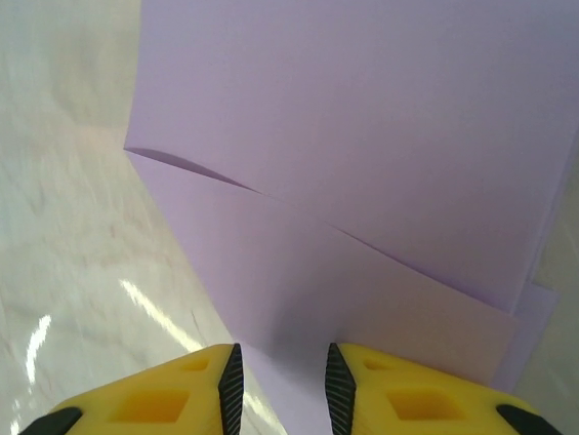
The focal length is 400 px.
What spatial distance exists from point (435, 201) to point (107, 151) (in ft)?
0.296

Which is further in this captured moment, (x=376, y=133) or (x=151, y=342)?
(x=151, y=342)

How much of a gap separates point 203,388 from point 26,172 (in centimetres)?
10.9

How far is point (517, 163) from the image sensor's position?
0.069 metres

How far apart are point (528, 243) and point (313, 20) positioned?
5.8 cm

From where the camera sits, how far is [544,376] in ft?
0.246

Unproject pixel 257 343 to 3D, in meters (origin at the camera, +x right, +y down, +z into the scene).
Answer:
(-0.008, 0.032, 0.103)

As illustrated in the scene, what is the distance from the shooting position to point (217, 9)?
89 mm

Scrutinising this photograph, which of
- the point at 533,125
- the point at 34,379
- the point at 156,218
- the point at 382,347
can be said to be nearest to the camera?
the point at 533,125

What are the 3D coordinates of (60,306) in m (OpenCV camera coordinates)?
(-0.081, 0.031, 0.140)

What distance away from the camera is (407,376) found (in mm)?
74

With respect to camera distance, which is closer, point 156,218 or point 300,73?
point 300,73

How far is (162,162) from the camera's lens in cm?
10.6

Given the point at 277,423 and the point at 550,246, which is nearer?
the point at 550,246

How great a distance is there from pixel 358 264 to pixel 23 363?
0.152 metres

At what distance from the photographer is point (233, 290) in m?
0.104

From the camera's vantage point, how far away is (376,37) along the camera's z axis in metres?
0.075

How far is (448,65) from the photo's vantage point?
2.78 inches

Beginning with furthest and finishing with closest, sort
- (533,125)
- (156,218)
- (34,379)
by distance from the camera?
(34,379), (156,218), (533,125)

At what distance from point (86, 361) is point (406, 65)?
138 millimetres

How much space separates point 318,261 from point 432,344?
0.029 metres

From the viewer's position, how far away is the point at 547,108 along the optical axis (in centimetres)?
6.6

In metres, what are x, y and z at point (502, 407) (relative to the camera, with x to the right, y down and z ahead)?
(0.033, 0.030, 0.063)
